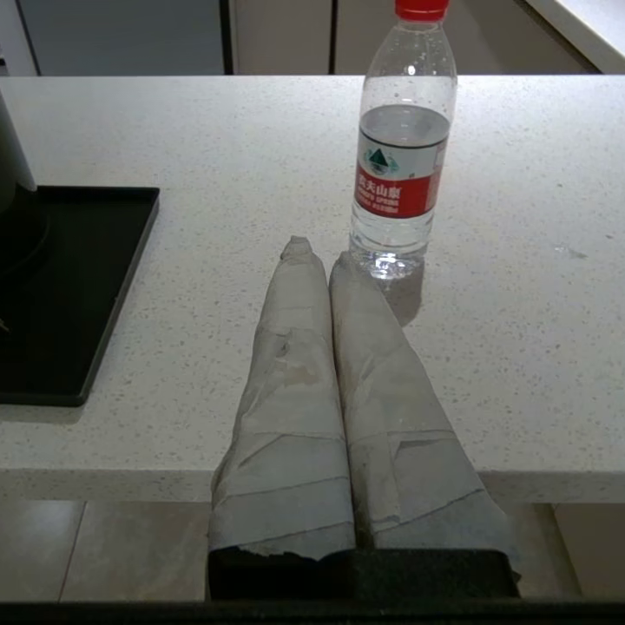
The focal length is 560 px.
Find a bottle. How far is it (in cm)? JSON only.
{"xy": [409, 94], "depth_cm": 34.8}
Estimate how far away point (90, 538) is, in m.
1.165
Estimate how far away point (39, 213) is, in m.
0.453
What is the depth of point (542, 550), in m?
1.068
